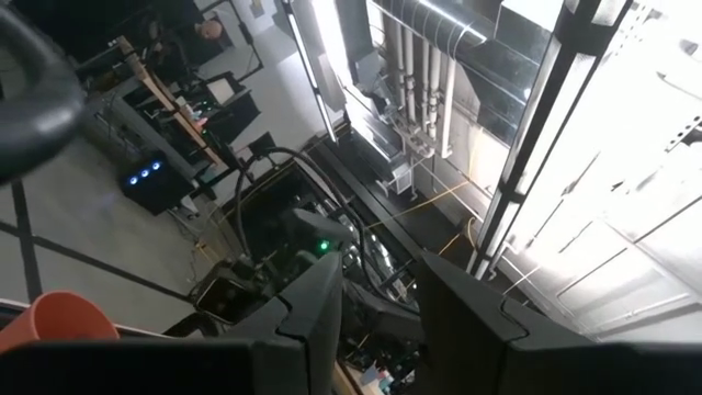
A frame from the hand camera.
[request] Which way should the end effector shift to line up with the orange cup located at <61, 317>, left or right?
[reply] Looks like left.
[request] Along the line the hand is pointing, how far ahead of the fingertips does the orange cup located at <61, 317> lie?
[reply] I'd say 134 mm.
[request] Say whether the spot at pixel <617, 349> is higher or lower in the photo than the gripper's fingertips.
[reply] In the photo, the spot at pixel <617, 349> appears lower than the gripper's fingertips.
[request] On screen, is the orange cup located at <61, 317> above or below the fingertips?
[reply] In the photo, the orange cup located at <61, 317> is below the fingertips.
